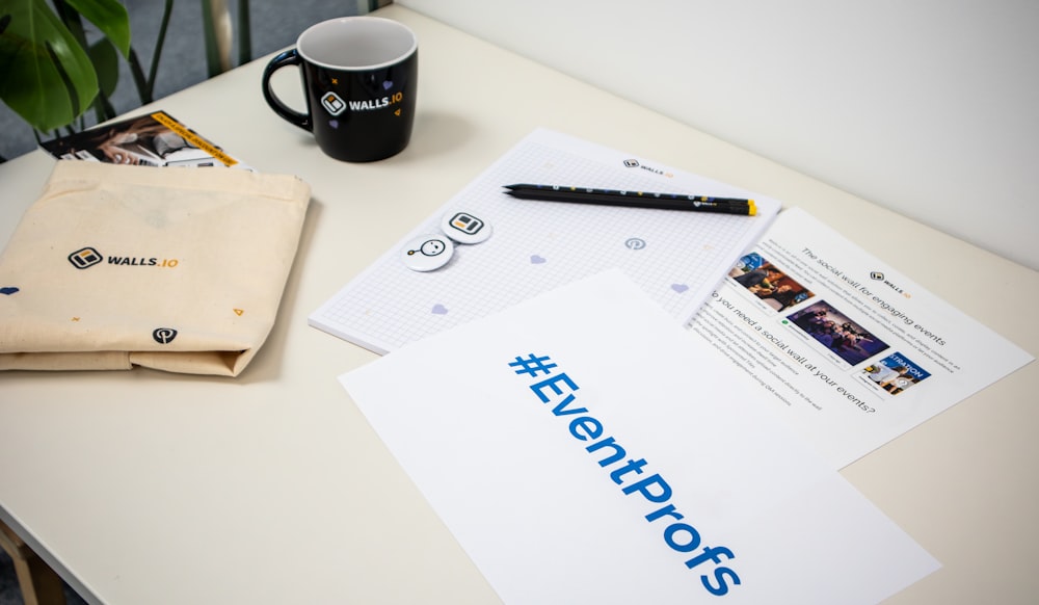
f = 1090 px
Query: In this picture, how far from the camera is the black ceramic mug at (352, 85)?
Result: Roughly 76.2 cm from the viewpoint.
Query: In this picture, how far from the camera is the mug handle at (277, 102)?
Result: Roughly 80.8 cm from the viewpoint.
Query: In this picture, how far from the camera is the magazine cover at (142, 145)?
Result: Roughly 80.4 cm from the viewpoint.
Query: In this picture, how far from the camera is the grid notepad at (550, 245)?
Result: Roughly 76.0 cm from the viewpoint.
